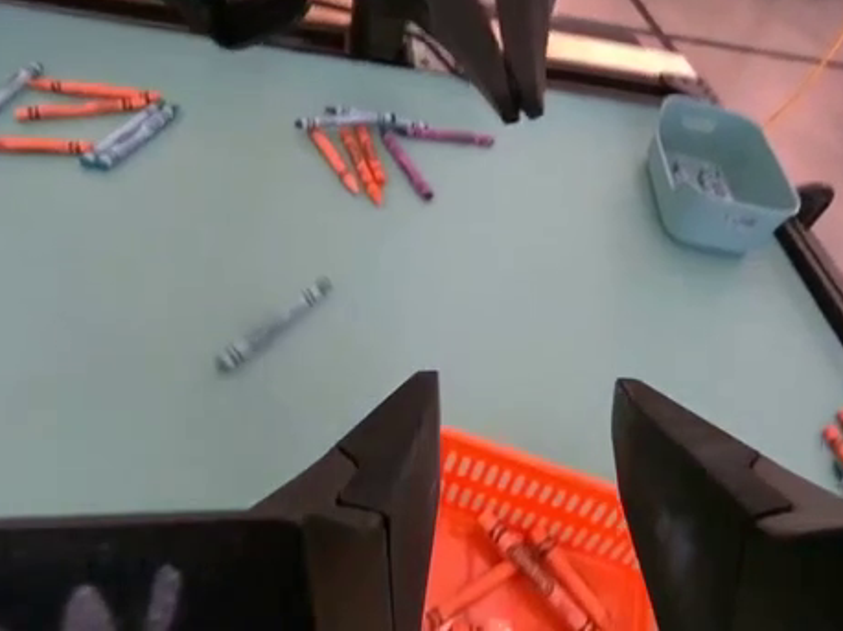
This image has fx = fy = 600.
Q: Turn the image a quarter turn counterclockwise. Which of the purple crayon near <392, 146> or the blue-grey crayon near <258, 339> would then be further left?
A: the purple crayon
Q: Which would be the incorrect pick if the instruction was 'take the one on the left in this view', the purple crayon near <392, 146> or the blue-grey crayon near <258, 339>?
A: the purple crayon
Q: From the camera's view, to sweep the blue-grey crayon near <258, 339> away from the gripper, do you sweep to the right?
A: no
